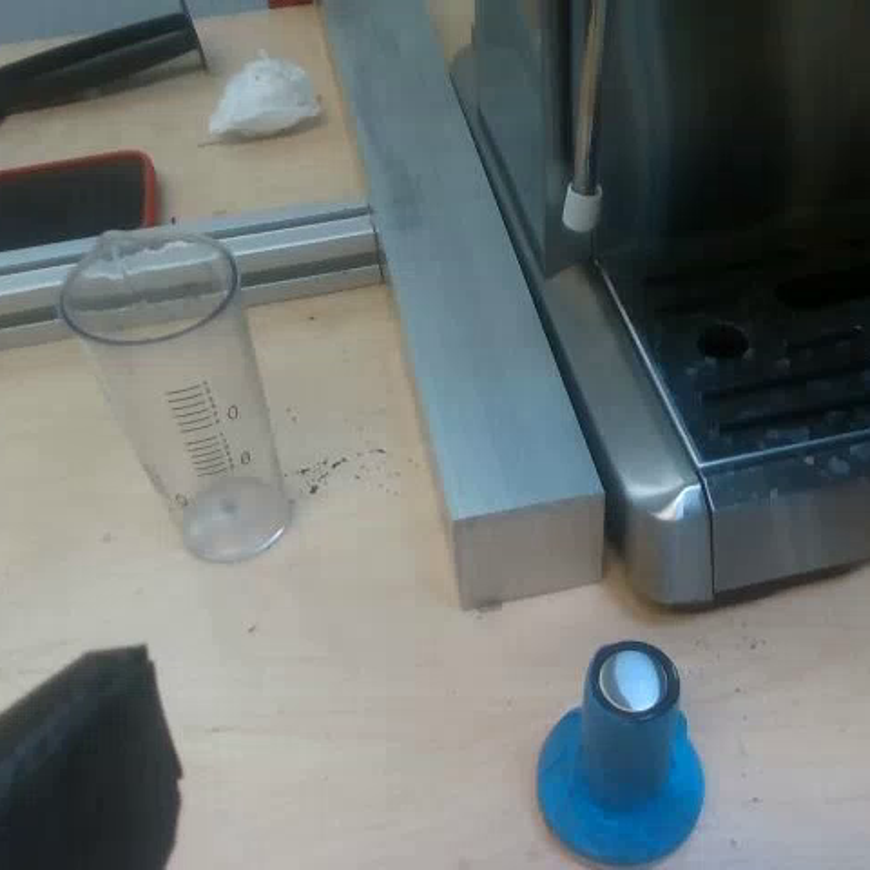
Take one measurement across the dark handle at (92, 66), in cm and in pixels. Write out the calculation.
Physical size ≈ 2.8 cm
Edges: (85, 39), (98, 86)
Size in the image = sqrt((98 - 85)^2 + (86 - 39)^2) = 49 px
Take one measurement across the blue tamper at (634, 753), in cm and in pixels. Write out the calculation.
Physical size ≈ 4.6 cm
Edges: (541, 753), (695, 753)
Size in the image = 695 - 541 = 154 px
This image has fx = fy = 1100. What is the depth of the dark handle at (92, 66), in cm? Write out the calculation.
Depth = focal length * physical size / size in the image = 1100 * 2.8 / 49 = 62.9 cm
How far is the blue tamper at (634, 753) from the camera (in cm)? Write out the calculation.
Depth = focal length * physical size / size in the image = 1100 * 4.6 / 154 = 32.9 cm
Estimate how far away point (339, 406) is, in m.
0.45
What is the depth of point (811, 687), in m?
0.36
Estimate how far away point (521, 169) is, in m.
0.44
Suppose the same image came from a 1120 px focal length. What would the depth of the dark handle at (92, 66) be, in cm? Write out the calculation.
Depth = focal length * physical size / size in the image = 1120 * 2.8 / 49 = 64.0 cm
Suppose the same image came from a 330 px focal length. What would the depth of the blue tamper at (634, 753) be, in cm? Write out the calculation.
Depth = focal length * physical size / size in the image = 330 * 4.6 / 154 = 9.9 cm
